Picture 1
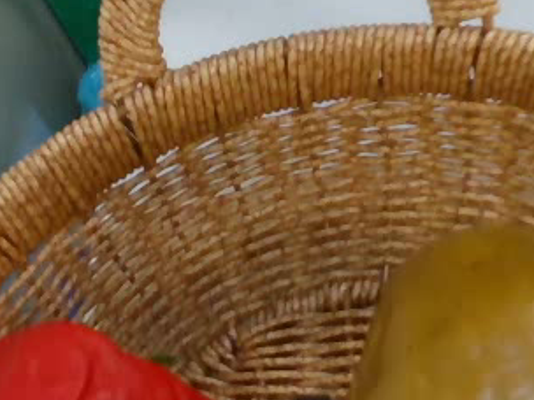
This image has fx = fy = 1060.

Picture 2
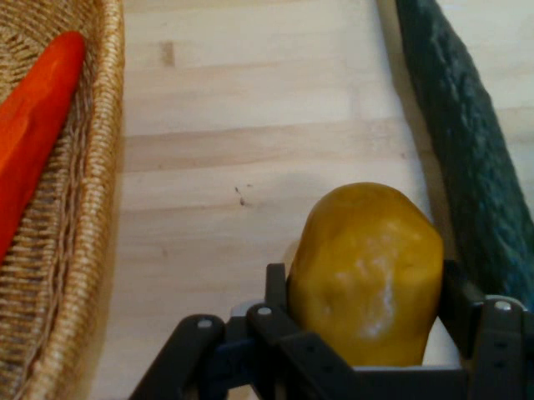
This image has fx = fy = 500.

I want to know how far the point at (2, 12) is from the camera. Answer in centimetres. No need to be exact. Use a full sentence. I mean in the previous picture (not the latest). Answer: The distance between the lens and the point at (2, 12) is 72 cm.
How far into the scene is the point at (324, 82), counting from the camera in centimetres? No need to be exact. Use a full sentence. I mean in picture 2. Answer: Looking through the camera, the point at (324, 82) is about 32 cm away.
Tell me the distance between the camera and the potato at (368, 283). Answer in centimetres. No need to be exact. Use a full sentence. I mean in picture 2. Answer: Along the camera's viewing axis, the potato at (368, 283) is 15 cm out.
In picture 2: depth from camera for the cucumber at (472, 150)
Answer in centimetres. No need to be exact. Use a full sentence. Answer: From where the picture was taken, the cucumber at (472, 150) is about 26 cm away.
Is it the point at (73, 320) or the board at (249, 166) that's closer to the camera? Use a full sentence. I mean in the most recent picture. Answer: Between the point at (73, 320) and the board at (249, 166), the one that comes first in depth is the point at (73, 320).
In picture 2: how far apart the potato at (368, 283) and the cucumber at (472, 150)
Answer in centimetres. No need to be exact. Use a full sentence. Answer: The cucumber at (472, 150) lies at a distance from the potato at (368, 283) of about 14 cm.
